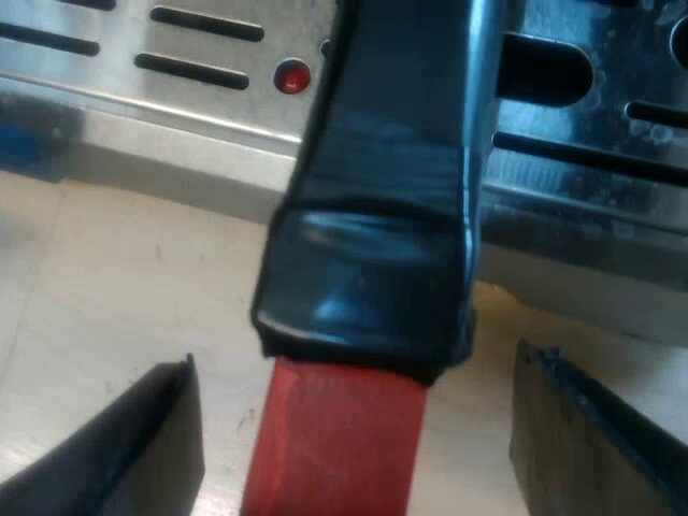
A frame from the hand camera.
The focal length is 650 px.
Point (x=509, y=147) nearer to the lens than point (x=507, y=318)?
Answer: yes
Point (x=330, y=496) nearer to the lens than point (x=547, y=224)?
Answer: yes
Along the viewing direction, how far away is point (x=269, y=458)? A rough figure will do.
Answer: approximately 8cm
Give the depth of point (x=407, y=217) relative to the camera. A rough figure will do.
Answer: approximately 8cm
